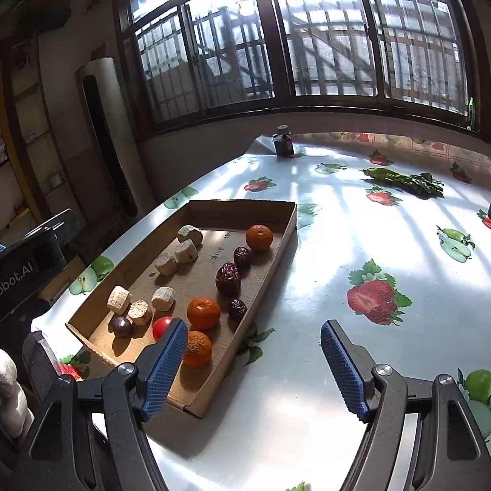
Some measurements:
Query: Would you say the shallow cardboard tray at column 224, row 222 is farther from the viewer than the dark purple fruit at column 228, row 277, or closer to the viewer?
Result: farther
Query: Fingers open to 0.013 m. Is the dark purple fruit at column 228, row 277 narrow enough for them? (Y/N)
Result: N
